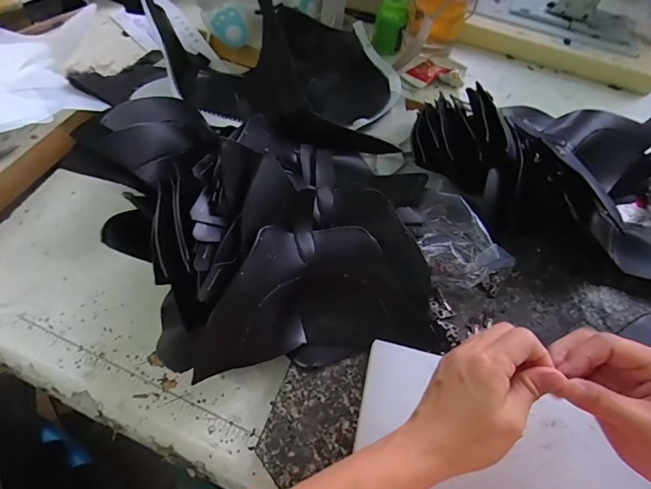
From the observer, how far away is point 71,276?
447 millimetres

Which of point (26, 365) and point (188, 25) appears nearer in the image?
point (26, 365)

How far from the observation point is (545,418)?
0.36m

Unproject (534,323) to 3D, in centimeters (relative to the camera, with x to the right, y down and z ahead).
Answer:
(21.9, 8.2, 43.3)

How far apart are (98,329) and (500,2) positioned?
2.927 ft

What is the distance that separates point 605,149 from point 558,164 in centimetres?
16.5

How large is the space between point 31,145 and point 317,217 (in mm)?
382

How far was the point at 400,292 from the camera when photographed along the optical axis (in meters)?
0.41

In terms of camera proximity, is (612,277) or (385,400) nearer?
(385,400)

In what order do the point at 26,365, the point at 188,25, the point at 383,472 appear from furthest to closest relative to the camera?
the point at 188,25, the point at 26,365, the point at 383,472

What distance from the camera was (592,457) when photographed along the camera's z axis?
1.149ft

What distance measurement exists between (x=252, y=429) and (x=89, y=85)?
479 mm

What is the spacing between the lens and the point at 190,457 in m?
0.37

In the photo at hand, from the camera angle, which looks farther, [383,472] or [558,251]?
[558,251]

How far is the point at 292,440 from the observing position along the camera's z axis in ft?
1.18

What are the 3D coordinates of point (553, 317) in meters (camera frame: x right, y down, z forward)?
(0.240, 0.077, 0.437)

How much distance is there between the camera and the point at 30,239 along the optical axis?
46.5cm

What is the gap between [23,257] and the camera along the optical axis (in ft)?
1.49

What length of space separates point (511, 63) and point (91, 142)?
26.33 inches

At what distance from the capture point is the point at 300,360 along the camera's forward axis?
397 mm

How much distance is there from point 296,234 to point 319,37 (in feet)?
1.31

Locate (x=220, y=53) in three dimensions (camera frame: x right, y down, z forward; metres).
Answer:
(-0.172, -0.313, 0.665)

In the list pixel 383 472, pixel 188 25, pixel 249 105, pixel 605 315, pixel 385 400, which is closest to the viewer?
pixel 383 472
